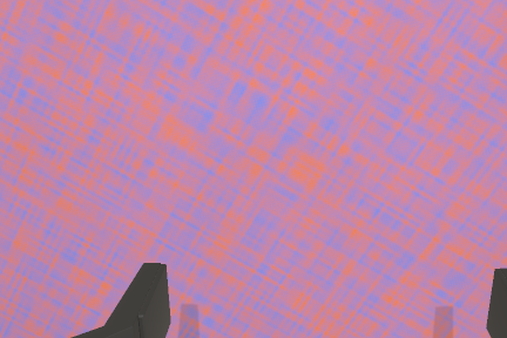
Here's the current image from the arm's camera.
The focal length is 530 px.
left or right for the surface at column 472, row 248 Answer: Right.
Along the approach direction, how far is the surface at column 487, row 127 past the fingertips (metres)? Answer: About 0.06 m.
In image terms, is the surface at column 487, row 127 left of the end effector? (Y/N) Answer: N.
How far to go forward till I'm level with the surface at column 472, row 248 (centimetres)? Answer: About 5 cm.
